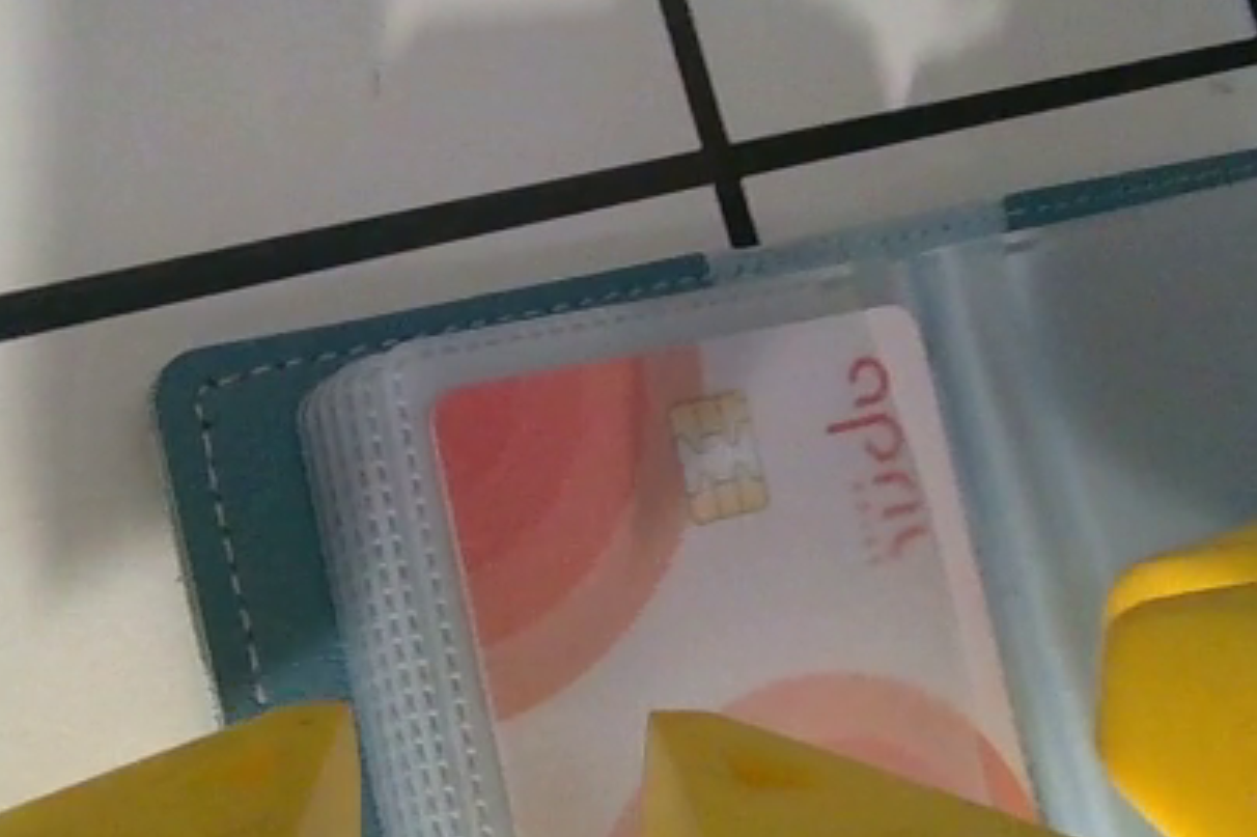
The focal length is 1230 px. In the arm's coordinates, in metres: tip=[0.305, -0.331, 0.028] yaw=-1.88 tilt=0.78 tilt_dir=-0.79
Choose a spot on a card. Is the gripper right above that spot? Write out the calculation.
Card: pixel (717, 524)
Going straight down, the gripper lands at: (453, 754)
Error right in the picture ~ 0.025 m
Error up in the picture ~ 0.018 m
Picture right, in the arm's axes = (cos(yaw), sin(yaw)) = (cos(-1.88), sin(-1.88)) = (-0.304, -0.953)
Picture up, in the arm's axes = (-sin(yaw), cos(yaw)) = (0.953, -0.304)
Move = error right * picture right + error up * picture up = 0.025 * (-0.304, -0.953) + 0.018 * (0.953, -0.304) = (0.010, -0.029) m
Target = tip + move = (0.305, -0.331) + (0.010, -0.029) = (0.315, -0.360) m
Length of the move = sqrt(0.010**2 + (-0.029)**2) = 0.031 m
Lined up (within 0.02 m)? 0.031 >= 0.02, so no
